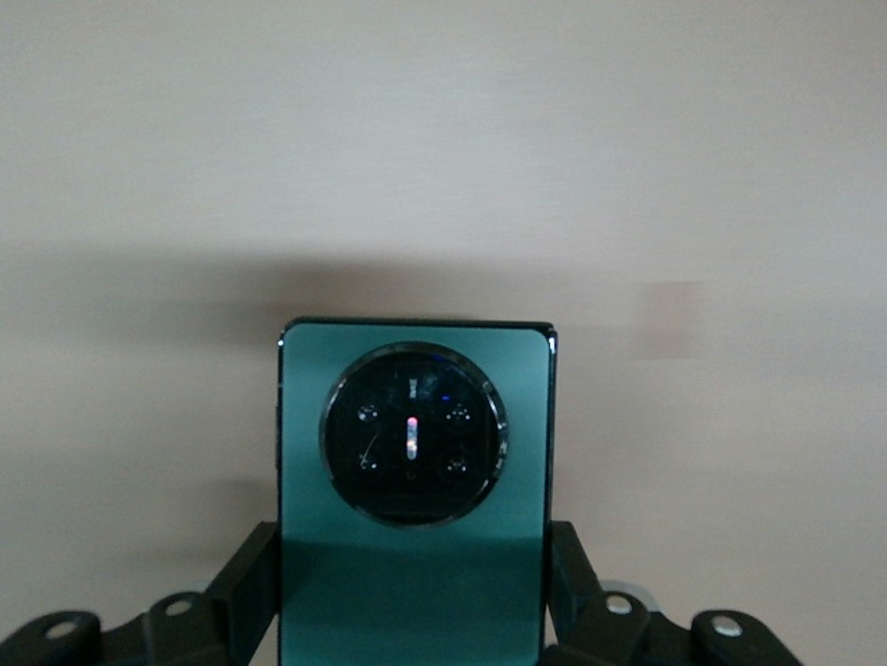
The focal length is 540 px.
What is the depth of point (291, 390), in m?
0.13
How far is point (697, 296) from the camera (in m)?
0.20
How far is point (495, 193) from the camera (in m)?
0.18
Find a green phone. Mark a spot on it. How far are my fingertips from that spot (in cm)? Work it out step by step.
Where the fingertips would meet: at (414, 542), depth ≈ 16.4 cm
Green phone: at (416, 501), depth ≈ 13.2 cm
Ahead = object depth − fingertip depth = 13.2 − 16.4 = -3.2 cm
Right of the fingertips ≈ 0.3 cm
Down from the fingertips ≈ -2.2 cm
Distance = √(ahead² + right² + down²) = √((-3.2)² + 0.3² + (-2.2)²) = 3.9 cm
